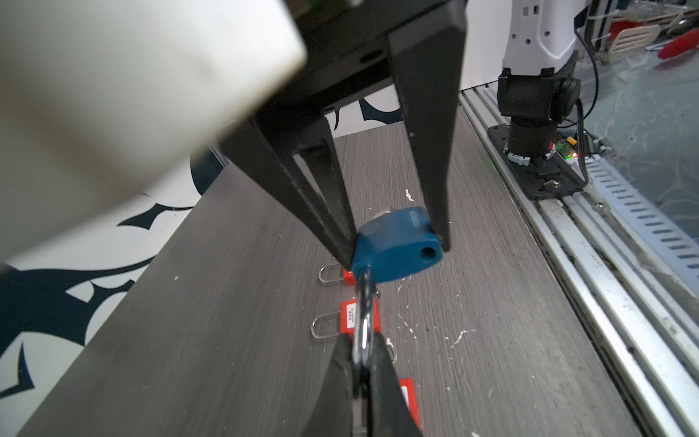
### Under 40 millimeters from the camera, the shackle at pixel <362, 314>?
no

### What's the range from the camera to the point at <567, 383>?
215 millimeters

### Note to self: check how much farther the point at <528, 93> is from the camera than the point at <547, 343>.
86 millimeters

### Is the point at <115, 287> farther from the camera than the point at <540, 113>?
yes

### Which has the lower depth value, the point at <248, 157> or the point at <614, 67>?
the point at <248, 157>

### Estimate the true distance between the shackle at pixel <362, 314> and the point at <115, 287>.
640 millimeters

